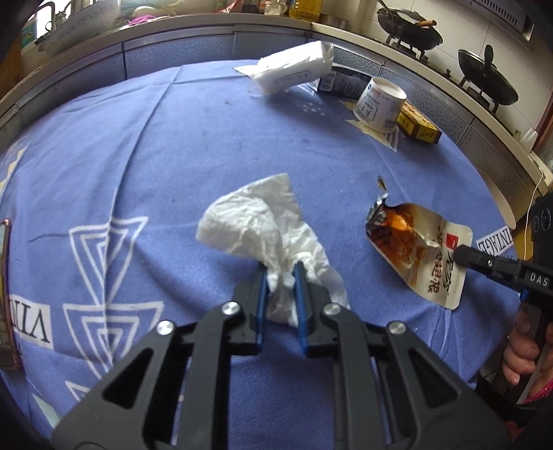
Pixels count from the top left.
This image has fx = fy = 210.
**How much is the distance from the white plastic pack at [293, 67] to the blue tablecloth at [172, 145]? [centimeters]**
16.1 centimetres

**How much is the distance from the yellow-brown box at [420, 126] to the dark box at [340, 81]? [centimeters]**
12.8 centimetres

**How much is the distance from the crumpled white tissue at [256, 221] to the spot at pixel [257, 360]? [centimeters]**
7.8 centimetres

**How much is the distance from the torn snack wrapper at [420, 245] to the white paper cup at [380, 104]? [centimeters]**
18.2 centimetres

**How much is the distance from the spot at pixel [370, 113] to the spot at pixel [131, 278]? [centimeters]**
30.2 centimetres

